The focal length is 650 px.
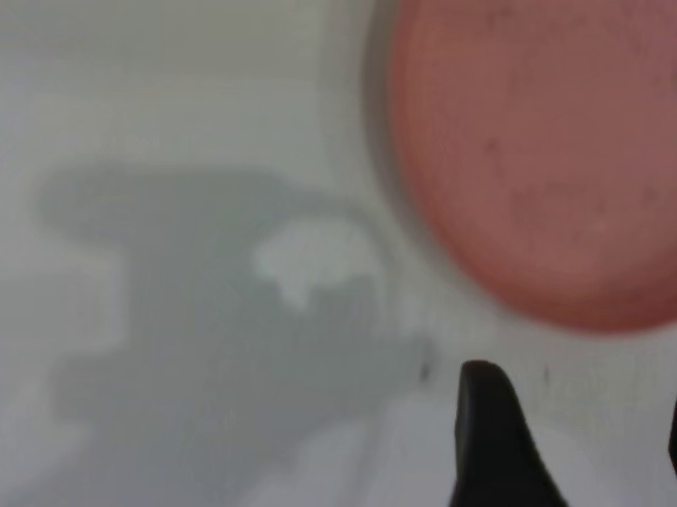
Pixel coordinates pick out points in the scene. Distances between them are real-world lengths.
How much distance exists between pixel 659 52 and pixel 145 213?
0.769ft

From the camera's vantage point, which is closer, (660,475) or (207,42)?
(207,42)

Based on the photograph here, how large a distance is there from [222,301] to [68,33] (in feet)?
0.369

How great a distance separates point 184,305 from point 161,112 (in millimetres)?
74

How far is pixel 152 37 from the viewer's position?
0.797 feet

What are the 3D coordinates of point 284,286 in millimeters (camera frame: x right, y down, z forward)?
(-25, 10, 258)

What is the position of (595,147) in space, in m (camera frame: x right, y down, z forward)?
(0.110, -0.050, 0.287)

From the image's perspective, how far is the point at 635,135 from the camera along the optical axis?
292 mm

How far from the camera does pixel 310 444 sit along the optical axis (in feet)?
0.859

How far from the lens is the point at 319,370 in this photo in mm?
262

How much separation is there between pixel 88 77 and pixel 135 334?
9.6 centimetres

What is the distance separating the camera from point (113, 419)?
24.4 cm

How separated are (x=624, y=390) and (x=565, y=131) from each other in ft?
0.394

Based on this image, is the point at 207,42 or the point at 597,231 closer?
the point at 207,42

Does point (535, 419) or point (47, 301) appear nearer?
point (47, 301)

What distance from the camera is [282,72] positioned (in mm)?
255

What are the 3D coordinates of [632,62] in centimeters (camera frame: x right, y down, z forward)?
(12.7, -8.8, 29.1)

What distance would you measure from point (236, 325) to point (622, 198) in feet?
0.585

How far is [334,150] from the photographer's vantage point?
260 mm

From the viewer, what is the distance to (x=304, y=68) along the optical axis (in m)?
0.256

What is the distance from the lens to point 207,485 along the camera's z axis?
253 millimetres
